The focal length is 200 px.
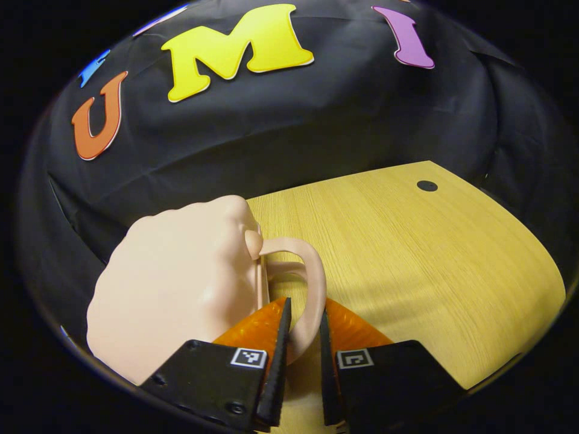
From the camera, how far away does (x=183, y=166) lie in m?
0.409

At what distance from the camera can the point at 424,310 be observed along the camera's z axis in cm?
16.8

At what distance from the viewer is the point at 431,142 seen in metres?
0.409

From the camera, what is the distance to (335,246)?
0.309 meters

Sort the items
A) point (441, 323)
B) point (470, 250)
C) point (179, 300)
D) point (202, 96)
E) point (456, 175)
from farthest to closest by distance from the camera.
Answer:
point (456, 175) → point (202, 96) → point (470, 250) → point (441, 323) → point (179, 300)

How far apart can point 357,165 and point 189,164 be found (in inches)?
16.60

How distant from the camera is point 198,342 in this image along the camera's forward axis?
2.63 inches

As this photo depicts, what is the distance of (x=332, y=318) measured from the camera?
0.335 ft

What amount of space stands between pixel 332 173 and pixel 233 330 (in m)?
0.453

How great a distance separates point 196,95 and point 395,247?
20.28 inches

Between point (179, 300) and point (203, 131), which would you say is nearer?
point (179, 300)

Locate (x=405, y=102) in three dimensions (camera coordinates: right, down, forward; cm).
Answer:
(27.9, -33.6, 33.8)

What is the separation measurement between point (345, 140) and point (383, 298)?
383 mm

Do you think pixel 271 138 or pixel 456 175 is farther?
pixel 456 175

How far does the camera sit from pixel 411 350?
0.169 ft

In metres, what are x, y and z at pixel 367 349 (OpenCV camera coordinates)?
(0.032, 0.066, 0.061)

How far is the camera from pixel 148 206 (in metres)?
0.462

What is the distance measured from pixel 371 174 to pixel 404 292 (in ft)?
1.220

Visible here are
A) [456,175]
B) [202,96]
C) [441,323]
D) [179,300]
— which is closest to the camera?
[179,300]

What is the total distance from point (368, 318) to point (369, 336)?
0.469 feet

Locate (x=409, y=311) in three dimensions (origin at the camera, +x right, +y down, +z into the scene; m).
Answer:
(0.144, 0.133, 0.176)

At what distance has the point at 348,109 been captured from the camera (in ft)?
1.160

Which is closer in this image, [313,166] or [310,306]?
[310,306]
